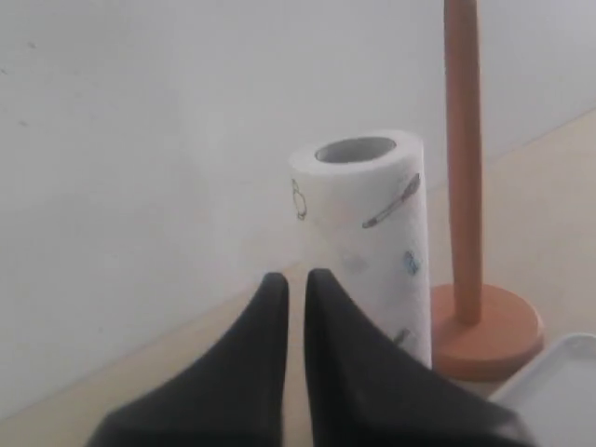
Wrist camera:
### the roll at <372, 213> less than 20 cm from the end effector fingertips
Yes

